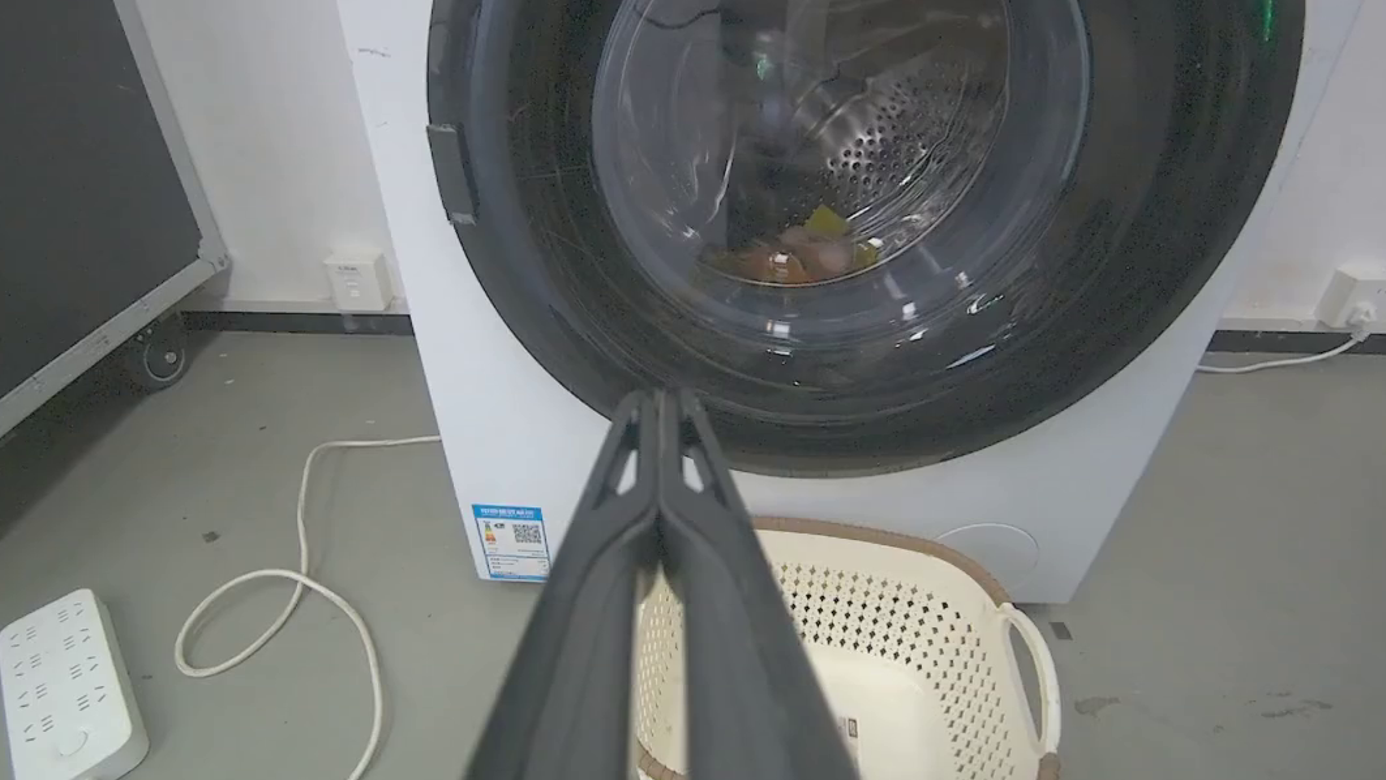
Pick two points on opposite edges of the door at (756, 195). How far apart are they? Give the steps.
Real size ≈ 47.3 cm
Endpoints: (464, 195), (1257, 195)
Apparent size = 1257 - 464 = 793 px
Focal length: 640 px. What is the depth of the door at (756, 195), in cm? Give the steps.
Depth = focal length · real size / apparent size = 640 · 47.3 / 793 = 38.2 cm
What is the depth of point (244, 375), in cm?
107.7
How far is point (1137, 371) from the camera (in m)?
0.477
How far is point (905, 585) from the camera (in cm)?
57.0
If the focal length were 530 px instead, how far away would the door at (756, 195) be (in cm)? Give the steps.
Depth = focal length · real size / apparent size = 530 · 47.3 / 793 = 31.6 cm
